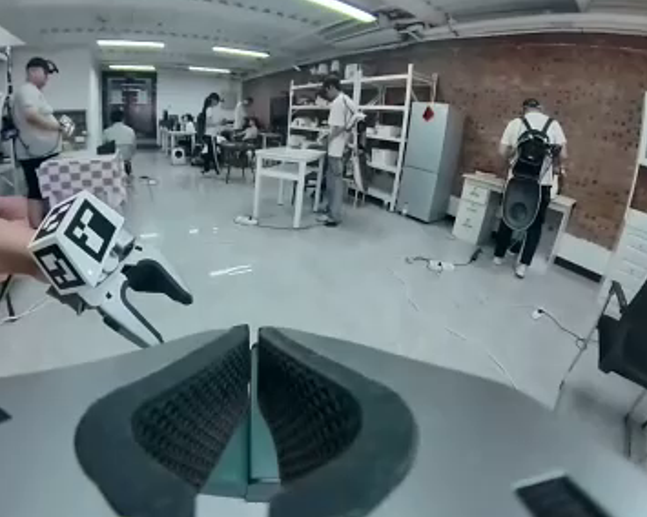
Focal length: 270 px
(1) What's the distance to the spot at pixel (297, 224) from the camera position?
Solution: 3.22 metres
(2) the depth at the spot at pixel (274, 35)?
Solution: 4.45 metres
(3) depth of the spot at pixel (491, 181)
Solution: 3.30 metres
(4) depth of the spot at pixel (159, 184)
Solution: 4.13 metres
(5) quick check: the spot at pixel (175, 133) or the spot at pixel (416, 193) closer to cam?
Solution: the spot at pixel (416, 193)
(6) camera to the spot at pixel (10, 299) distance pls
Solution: 1.11 metres
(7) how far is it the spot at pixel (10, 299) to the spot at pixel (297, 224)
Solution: 2.82 metres
